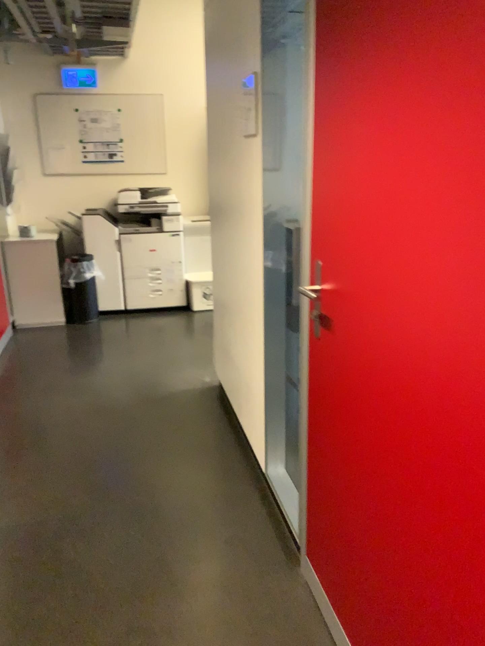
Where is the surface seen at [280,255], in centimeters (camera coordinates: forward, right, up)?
(212, 15, 24)

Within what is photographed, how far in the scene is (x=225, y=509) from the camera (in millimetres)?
2264

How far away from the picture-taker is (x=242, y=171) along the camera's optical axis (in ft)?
8.68

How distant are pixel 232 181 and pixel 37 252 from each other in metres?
2.55

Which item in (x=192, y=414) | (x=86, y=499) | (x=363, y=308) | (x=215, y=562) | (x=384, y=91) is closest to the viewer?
(x=384, y=91)

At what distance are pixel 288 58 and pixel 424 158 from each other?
114 cm

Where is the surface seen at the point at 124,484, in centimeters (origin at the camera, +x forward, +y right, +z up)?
(244, -53, -76)

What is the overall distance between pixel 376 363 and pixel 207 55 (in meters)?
2.11

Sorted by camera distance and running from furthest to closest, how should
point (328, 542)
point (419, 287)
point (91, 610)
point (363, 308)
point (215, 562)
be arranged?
point (215, 562) → point (91, 610) → point (328, 542) → point (363, 308) → point (419, 287)

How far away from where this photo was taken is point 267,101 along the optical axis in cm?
195

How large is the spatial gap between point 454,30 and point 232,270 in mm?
2038

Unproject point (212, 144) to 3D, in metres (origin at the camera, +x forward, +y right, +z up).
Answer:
(2.81, -0.15, 0.90)

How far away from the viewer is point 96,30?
13.1 feet

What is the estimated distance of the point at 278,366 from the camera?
2273 mm

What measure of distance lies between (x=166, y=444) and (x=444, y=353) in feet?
6.81

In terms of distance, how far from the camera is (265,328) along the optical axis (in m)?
2.26

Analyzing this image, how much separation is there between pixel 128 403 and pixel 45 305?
75.7 inches

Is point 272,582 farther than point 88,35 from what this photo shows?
No

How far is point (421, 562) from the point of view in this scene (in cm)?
108

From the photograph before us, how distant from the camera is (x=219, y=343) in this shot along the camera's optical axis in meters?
3.31

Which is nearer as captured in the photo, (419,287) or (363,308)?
(419,287)

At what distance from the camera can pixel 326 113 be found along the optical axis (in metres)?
1.40

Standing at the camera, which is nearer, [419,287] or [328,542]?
[419,287]
